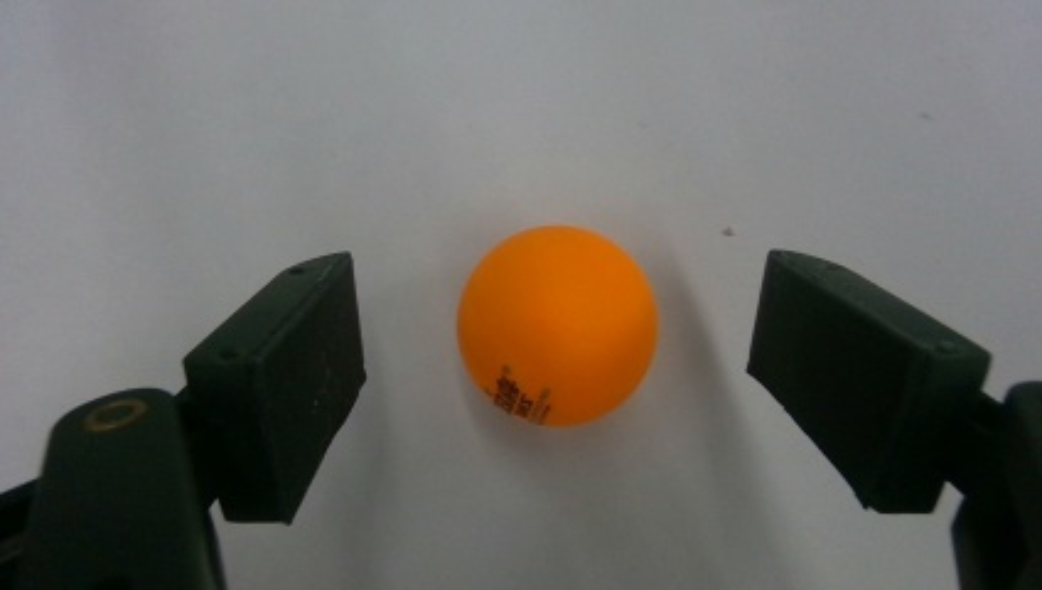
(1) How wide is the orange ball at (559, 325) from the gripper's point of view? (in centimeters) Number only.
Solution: 3.7
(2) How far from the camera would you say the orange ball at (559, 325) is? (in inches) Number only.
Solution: 3.6
